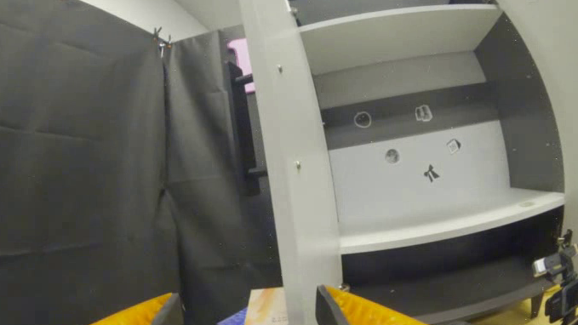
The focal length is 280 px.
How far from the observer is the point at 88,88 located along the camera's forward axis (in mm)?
790

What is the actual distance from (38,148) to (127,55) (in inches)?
27.91

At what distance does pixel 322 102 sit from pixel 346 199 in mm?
304

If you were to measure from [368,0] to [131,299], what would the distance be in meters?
1.298

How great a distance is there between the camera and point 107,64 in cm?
90.3

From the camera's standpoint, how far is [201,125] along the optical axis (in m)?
1.156

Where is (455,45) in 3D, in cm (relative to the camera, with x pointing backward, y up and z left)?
(-58.0, 35.0, -47.9)

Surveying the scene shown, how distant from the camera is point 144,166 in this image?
1.001m

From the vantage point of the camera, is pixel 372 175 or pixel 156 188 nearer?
pixel 372 175

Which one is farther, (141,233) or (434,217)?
(141,233)

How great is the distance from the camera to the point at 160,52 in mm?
1273

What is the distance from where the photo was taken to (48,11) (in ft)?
1.917

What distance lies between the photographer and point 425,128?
643 millimetres

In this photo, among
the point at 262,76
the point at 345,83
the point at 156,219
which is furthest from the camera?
the point at 156,219

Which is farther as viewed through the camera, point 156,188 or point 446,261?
point 156,188

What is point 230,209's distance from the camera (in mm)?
1083

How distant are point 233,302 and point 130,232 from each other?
57.1cm

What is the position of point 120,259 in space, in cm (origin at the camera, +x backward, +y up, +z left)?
(-77.0, -40.0, 57.7)

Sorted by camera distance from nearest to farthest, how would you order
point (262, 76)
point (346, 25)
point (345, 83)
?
point (262, 76) → point (346, 25) → point (345, 83)

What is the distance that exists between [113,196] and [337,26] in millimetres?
928

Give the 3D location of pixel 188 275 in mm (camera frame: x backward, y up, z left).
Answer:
(-1055, -577, 424)

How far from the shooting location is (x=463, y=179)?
589mm

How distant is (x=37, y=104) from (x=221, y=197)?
825 millimetres
